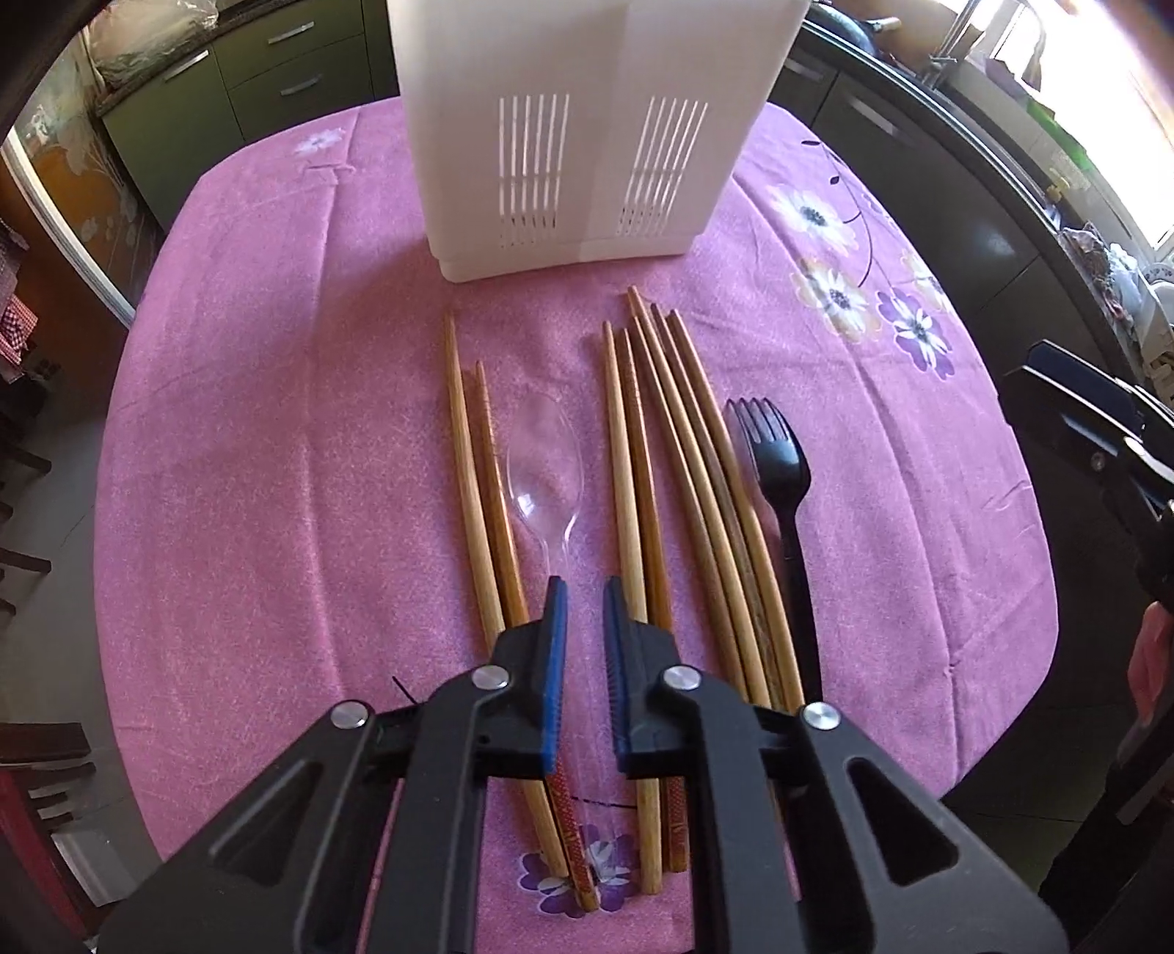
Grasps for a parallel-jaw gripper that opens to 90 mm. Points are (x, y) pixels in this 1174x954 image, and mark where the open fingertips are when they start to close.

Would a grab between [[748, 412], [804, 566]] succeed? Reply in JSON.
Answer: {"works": false, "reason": "slips"}

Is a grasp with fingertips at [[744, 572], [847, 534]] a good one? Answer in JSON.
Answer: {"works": false, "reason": "slips"}

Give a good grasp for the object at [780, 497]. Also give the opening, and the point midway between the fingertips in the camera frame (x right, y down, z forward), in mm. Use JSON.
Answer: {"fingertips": [[726, 486], [818, 475]], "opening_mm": 47, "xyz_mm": [80, -1, 175]}

